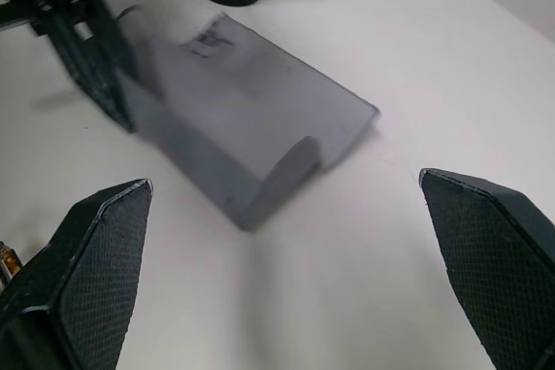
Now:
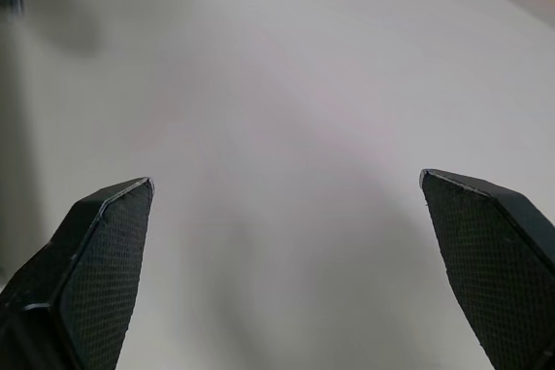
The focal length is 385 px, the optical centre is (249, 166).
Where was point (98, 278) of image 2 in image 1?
on the gripper
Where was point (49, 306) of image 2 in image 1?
on the gripper
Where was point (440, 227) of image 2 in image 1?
on the gripper
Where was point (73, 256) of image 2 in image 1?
on the gripper
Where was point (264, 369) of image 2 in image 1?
out of view
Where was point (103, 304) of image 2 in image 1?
on the gripper
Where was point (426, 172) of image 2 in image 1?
on the gripper
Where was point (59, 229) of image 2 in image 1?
on the gripper
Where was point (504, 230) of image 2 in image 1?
on the gripper
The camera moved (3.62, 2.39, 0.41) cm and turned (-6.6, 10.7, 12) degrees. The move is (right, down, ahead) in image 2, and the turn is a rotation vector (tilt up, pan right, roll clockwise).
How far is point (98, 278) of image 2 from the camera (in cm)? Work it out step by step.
Same point in image 1: it moves with the camera, so can't triangulate
Depth by eye ≈ 6.8 cm
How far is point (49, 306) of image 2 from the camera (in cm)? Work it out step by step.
Same point in image 1: it moves with the camera, so can't triangulate
Depth by eye ≈ 5.6 cm
